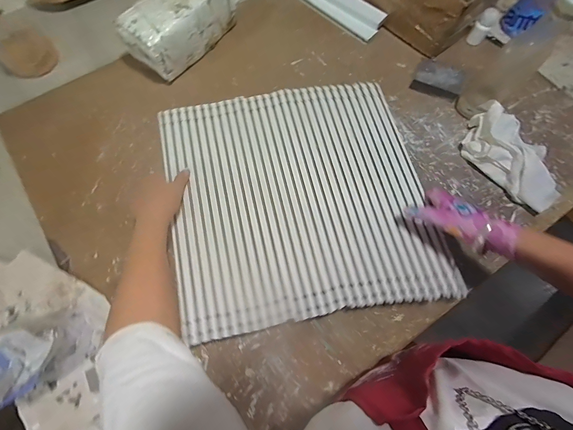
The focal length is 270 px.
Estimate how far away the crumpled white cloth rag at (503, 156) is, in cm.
51.6
